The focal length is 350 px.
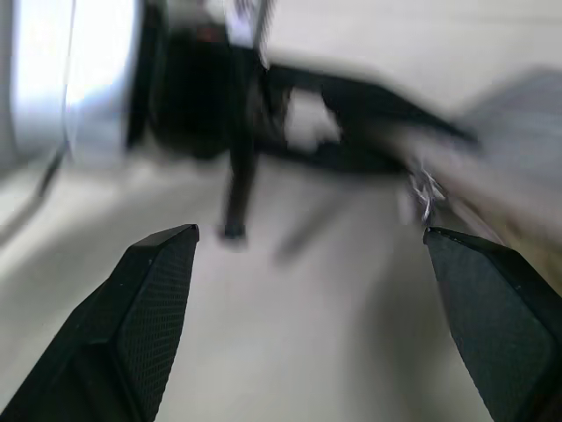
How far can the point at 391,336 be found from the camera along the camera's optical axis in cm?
11.8

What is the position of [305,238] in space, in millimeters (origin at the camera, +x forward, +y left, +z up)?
(150, -12, -12)

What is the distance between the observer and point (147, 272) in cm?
6.7

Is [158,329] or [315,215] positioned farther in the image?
[315,215]

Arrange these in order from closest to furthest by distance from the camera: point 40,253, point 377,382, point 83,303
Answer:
point 83,303 < point 377,382 < point 40,253

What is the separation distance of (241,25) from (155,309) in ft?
0.307

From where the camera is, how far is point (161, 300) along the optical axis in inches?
2.82

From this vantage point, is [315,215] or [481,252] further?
[315,215]

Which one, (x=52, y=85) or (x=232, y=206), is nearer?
(x=52, y=85)

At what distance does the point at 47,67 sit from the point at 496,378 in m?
0.122

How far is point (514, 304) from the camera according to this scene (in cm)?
6.4

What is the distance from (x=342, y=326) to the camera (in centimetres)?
12.8

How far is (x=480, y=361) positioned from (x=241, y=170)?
0.309 ft

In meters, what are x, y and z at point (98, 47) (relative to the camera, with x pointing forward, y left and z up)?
(0.084, 0.043, 0.040)

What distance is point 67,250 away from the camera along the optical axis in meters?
0.214

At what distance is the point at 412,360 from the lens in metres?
0.111

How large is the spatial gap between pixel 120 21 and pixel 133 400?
8.4 cm

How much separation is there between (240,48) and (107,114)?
0.045 metres

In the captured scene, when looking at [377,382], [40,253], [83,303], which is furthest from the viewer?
[40,253]

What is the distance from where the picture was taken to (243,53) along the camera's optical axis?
0.110 m

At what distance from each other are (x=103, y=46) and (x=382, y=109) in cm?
8.4

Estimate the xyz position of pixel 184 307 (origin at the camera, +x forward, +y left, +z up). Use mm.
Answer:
(89, 23, -25)

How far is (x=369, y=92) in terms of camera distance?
118 mm
